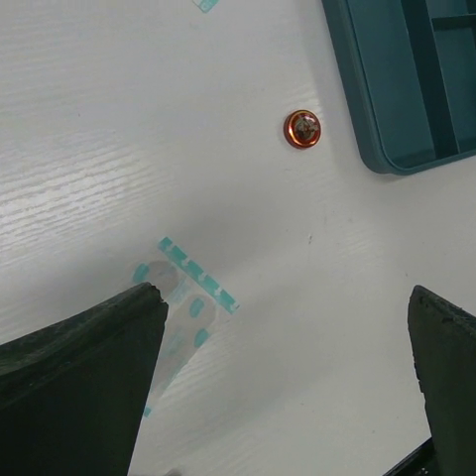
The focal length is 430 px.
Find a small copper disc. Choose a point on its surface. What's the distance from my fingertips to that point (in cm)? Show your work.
Where the fingertips would meet: pixel (283, 290), depth ≈ 14.9 cm
Small copper disc: pixel (301, 128), depth ≈ 29.2 cm
Forward = object depth - fingertip depth = 29.2 - 14.9 = 14.3 cm
Right of the fingertips ≈ 0.8 cm
Down from the fingertips ≈ -9.4 cm
Distance = √(forward² + right² + down²) = √(14.3² + 0.8² + (-9.4)²) = 17.1 cm
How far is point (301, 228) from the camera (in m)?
0.30
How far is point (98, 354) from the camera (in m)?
0.10
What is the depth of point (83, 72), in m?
0.24
